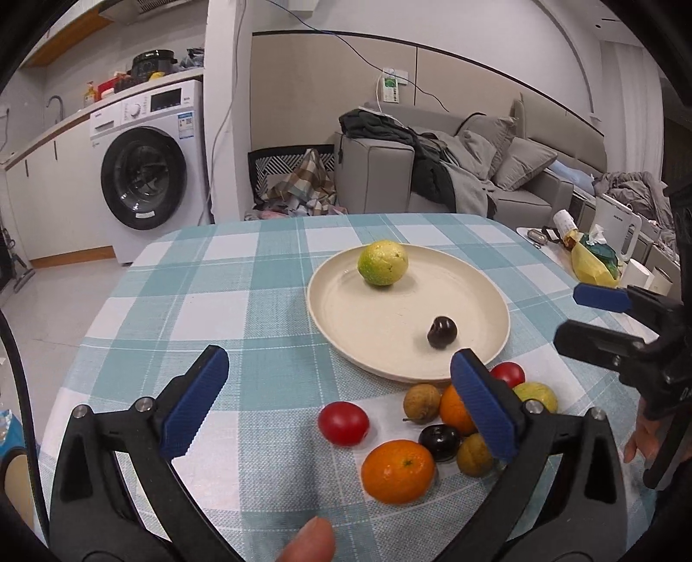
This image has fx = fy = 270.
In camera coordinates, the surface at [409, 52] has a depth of 122.9 centimetres.
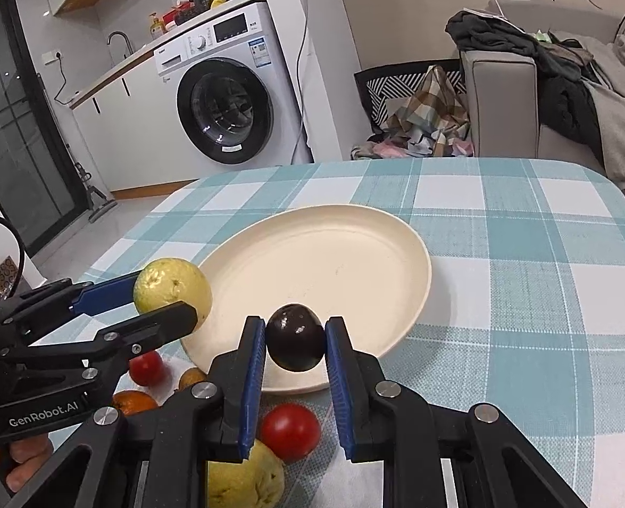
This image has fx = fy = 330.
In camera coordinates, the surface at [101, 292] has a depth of 17.6 centimetres.
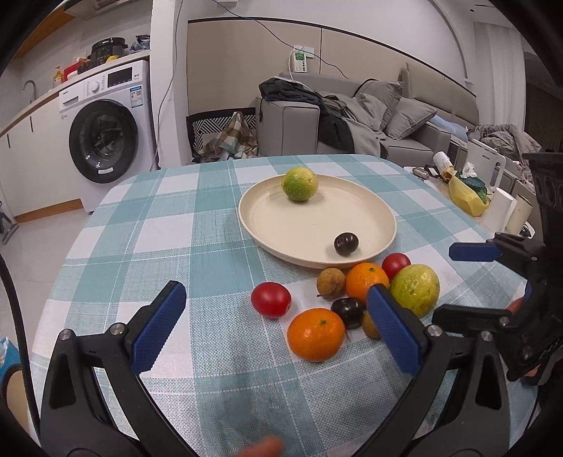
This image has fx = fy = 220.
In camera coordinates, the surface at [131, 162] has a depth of 94.1 centimetres.
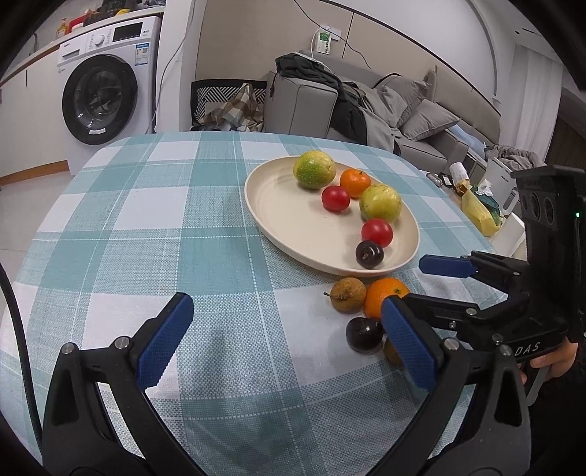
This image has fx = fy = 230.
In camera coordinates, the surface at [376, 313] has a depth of 14.3 centimetres.
